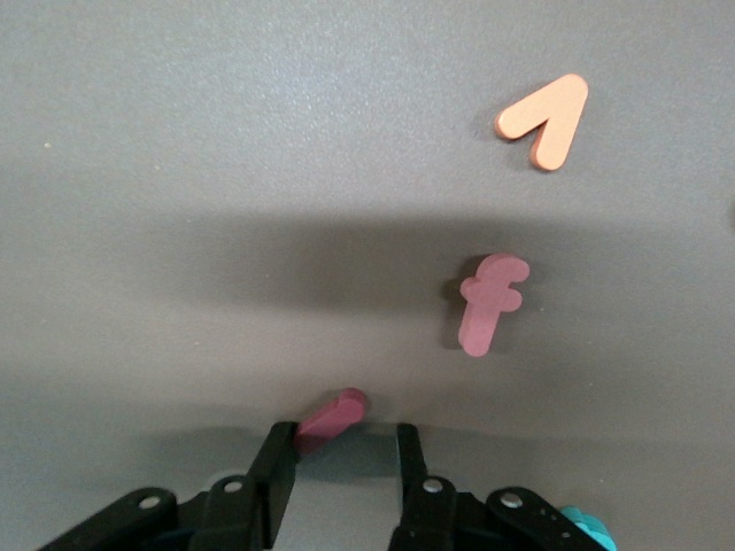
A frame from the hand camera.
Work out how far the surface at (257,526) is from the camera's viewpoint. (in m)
0.111 m or so.

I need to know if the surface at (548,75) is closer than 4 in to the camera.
Nope.

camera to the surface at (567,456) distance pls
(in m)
Around 0.159 m.

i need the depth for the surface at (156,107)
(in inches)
Around 5.2 in.

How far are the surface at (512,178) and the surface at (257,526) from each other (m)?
0.120 m

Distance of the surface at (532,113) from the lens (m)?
It's about 0.123 m away.

